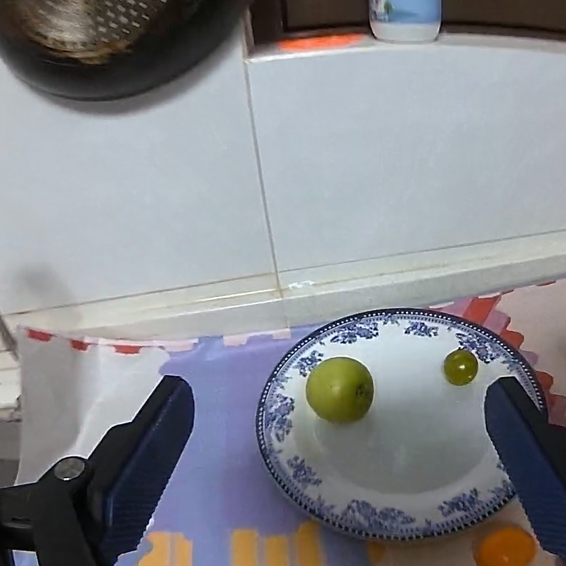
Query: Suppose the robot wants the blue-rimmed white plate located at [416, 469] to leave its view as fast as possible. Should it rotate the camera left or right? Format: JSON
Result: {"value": "left"}
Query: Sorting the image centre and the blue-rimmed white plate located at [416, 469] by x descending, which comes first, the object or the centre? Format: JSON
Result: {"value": "the object"}
